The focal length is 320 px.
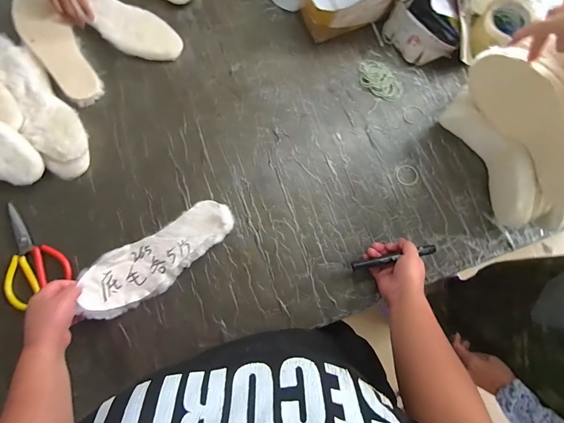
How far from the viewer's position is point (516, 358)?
0.576m

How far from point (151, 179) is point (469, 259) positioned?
61.2 cm

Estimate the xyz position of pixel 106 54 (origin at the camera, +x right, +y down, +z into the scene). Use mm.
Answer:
(-358, -320, 653)

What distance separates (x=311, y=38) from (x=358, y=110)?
18.9 centimetres

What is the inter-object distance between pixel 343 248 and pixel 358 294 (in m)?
0.086

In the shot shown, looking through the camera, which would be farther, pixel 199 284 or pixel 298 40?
pixel 298 40

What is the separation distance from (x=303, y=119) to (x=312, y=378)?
49.8 centimetres

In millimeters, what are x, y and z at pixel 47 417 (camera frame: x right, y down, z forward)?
(-295, 259, 401)

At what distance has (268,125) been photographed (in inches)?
25.28

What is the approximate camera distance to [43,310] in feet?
1.486

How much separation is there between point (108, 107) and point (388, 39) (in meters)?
0.592

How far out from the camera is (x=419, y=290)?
1.616 feet

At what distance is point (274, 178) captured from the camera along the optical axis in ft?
2.039

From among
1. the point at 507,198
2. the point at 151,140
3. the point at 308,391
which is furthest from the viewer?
the point at 151,140

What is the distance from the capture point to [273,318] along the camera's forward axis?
0.561 meters

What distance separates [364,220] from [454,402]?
0.318m

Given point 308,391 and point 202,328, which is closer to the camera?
point 308,391

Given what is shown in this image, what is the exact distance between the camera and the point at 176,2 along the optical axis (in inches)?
26.57

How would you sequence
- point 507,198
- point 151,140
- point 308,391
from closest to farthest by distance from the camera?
point 308,391
point 507,198
point 151,140

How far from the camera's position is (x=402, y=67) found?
2.203 ft

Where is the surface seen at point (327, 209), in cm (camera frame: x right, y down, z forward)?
(8.8, -0.3, 61.5)

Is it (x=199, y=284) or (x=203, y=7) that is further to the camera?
(x=203, y=7)

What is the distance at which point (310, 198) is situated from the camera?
0.618 meters
